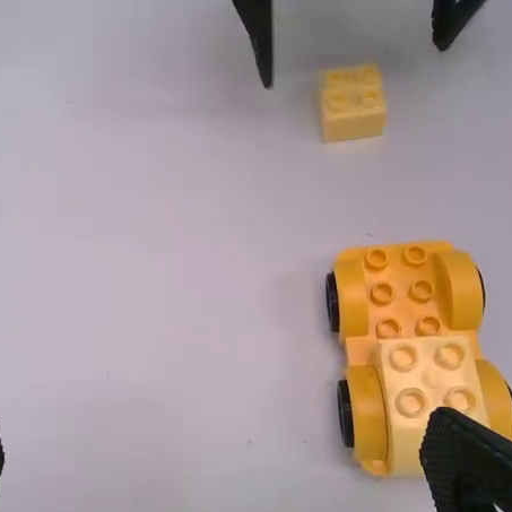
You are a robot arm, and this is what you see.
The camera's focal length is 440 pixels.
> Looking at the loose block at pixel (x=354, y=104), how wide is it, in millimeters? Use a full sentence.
The width of the loose block at pixel (x=354, y=104) is 33 mm.
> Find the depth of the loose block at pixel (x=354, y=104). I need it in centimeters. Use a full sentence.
Relative to the camera, the loose block at pixel (x=354, y=104) sits at a depth of 23.5 cm.
